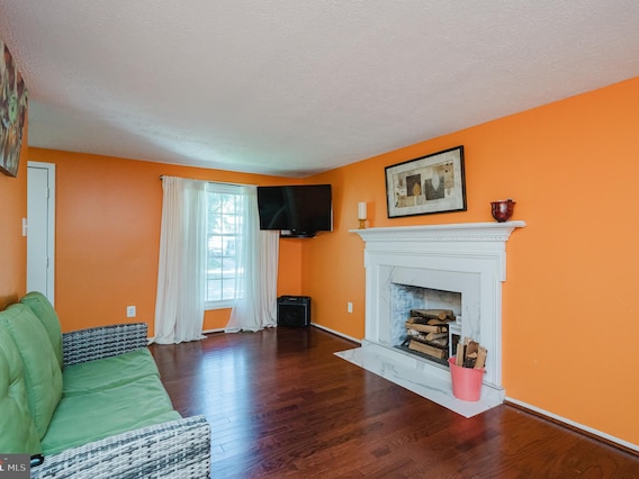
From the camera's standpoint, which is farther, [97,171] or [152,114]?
[97,171]

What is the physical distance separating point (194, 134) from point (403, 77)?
6.34 ft

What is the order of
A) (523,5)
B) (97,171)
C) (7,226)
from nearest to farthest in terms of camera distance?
(523,5) < (7,226) < (97,171)

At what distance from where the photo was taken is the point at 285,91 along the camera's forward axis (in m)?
2.21

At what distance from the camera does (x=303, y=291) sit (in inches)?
206

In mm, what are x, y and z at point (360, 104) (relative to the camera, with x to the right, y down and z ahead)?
(291, -962, 2432)

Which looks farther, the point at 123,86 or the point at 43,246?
the point at 43,246

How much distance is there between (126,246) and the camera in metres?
3.94

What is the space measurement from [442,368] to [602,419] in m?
1.12

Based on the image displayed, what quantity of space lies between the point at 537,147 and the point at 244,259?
11.5 ft

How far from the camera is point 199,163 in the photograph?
4221mm

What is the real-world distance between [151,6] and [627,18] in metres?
2.04

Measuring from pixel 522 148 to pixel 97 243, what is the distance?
4.25 m

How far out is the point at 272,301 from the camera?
4874mm

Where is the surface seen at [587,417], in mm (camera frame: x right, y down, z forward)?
(1729, 1151, 2238)

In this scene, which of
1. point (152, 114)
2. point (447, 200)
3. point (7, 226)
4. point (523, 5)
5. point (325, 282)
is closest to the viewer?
point (523, 5)

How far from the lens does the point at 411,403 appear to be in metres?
2.62

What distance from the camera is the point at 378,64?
189 cm

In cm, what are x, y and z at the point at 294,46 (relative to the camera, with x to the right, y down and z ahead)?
(-13, -96, 170)

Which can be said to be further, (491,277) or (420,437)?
(491,277)

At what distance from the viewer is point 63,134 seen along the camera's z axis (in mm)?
3057

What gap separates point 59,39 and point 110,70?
0.98 feet

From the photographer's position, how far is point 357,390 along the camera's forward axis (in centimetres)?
283
